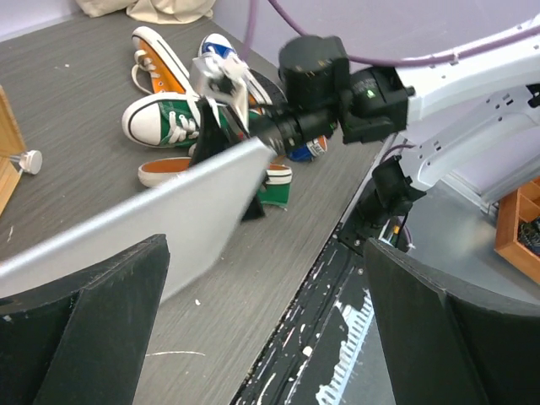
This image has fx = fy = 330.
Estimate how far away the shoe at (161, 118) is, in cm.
54.8
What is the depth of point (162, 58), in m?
0.613
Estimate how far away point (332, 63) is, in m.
0.323
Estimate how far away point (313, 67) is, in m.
0.318
